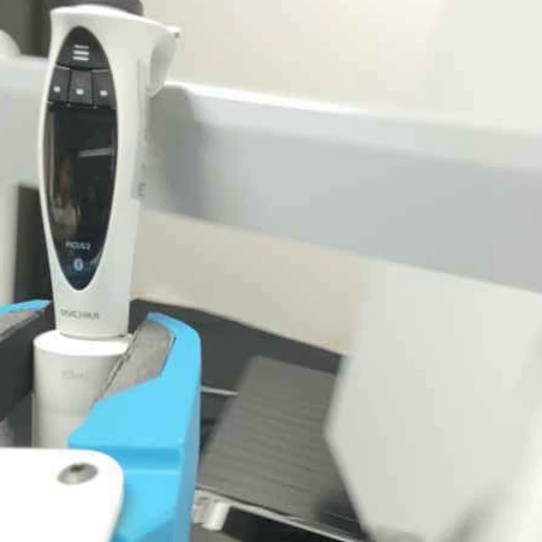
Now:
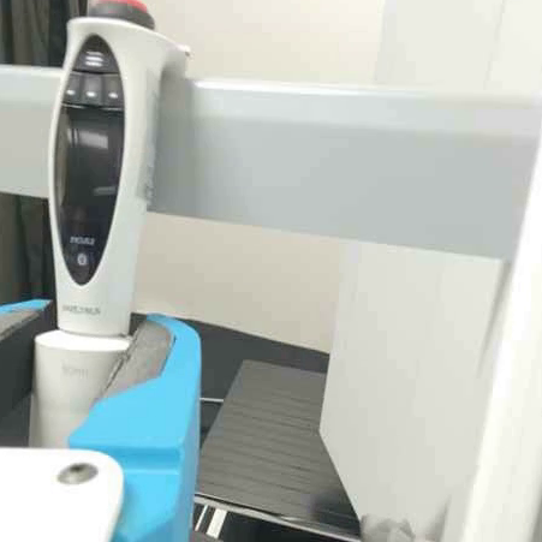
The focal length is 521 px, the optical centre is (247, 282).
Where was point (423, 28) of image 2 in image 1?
[473, 48]
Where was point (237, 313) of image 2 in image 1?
[245, 306]
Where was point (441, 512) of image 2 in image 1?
[456, 527]
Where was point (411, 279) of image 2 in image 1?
[441, 296]
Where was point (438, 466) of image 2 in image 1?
[456, 482]
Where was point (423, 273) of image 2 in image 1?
[454, 291]
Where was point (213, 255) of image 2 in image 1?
[226, 248]
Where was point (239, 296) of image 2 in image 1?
[249, 290]
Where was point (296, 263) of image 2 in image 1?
[308, 262]
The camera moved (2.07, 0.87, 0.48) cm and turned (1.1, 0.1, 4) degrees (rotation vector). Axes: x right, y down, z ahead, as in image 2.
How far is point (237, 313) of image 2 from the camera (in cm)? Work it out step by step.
In image 1: (245, 306)
Lens distortion: small
With the camera's turn undone = (245, 306) rotated by (-1.1, -0.1, -4) degrees = (246, 316)
Disparity in x = 246 - 237 = 9 px, too small to triangulate
Depth by eye ≈ 116.2 cm
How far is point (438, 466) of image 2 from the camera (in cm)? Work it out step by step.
In image 1: (456, 482)
Lens distortion: small
With the camera's turn undone = (456, 482) rotated by (-1.1, -0.1, -4) degrees = (470, 478)
Disparity in x = 470 - 438 = 32 px
Pixels from centre = 470 - 247 = 223 px
Depth = (focal length * move right - pixels from centre * move ahead) / disparity = (521 * 2.07 - 223 * 0.48) / 32 = (1078.47 - 107.04) / 32 = 971.43 / 32 = 30.4 cm
